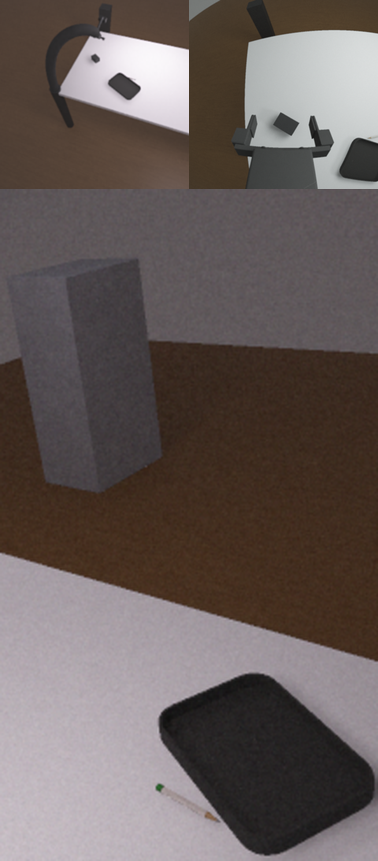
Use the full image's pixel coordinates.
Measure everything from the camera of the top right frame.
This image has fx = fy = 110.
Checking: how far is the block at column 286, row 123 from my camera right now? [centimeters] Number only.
33.3

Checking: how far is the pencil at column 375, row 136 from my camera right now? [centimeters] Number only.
29.0

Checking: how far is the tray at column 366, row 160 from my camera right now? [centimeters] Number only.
27.8

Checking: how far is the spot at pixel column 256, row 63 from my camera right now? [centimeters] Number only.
45.5

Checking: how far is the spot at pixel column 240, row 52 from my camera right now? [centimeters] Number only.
147.0

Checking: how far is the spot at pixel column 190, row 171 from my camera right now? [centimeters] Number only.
114.7

